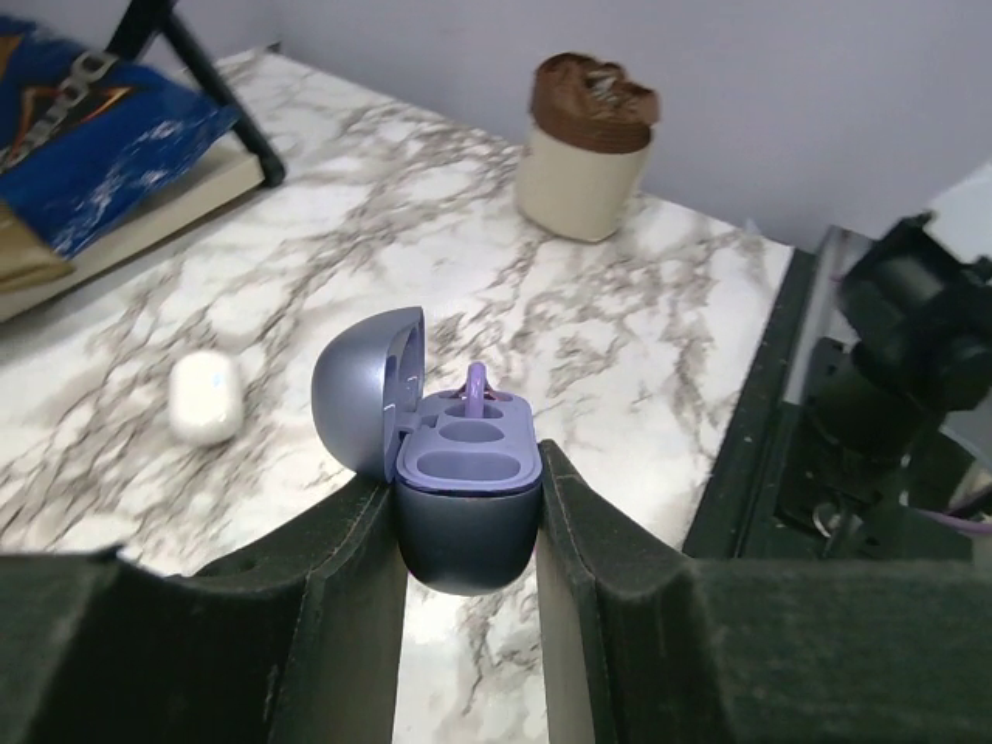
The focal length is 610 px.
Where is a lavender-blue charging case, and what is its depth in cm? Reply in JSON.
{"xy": [462, 473], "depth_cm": 11.0}
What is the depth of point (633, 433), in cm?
40.1
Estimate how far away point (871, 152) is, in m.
0.571
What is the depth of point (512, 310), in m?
0.472
